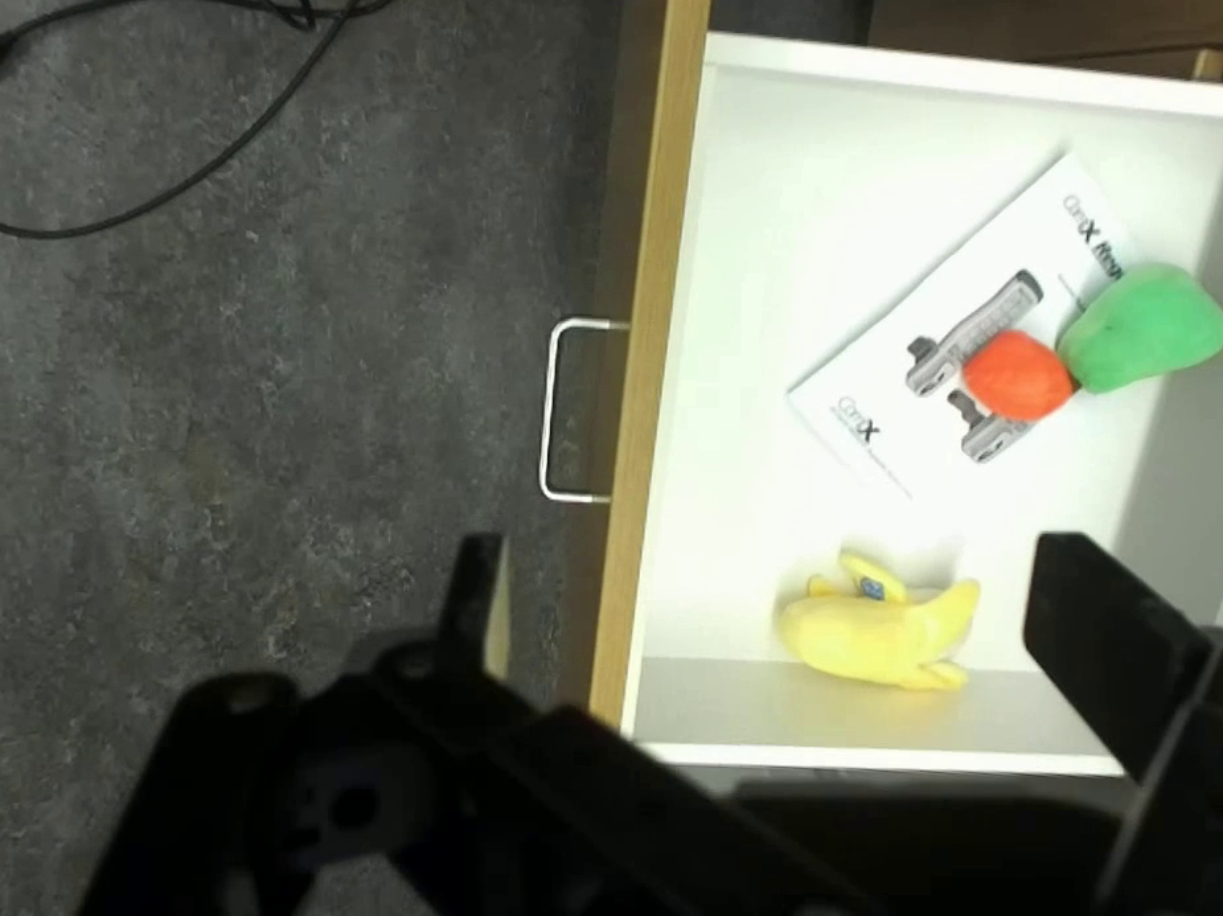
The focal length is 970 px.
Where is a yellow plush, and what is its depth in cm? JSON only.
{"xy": [877, 631], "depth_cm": 58.7}
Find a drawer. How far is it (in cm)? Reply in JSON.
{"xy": [770, 202], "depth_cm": 54.4}
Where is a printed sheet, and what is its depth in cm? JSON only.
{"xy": [916, 387], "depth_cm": 58.6}
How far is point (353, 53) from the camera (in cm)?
115.6
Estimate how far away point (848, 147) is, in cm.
53.7
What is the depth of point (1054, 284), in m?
0.57
